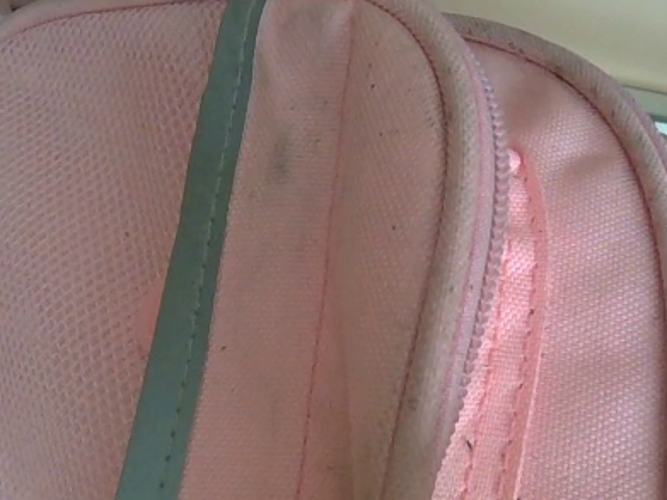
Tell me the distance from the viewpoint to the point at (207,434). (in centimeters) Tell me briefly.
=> The depth of the point at (207,434) is 10.7 cm.
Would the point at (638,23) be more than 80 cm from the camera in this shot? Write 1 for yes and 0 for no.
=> 0
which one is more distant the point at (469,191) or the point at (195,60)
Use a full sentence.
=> In terms of distance to the camera, between the point at (469,191) and the point at (195,60) the larger belongs to the point at (195,60).
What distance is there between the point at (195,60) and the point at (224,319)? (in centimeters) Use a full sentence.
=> A straight line from the point at (195,60) to the point at (224,319) would be 4.7 cm long.
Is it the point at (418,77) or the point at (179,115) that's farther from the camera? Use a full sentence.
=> In terms of distance to the camera, between the point at (418,77) and the point at (179,115) the larger belongs to the point at (179,115).
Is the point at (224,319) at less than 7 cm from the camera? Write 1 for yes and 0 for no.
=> 0
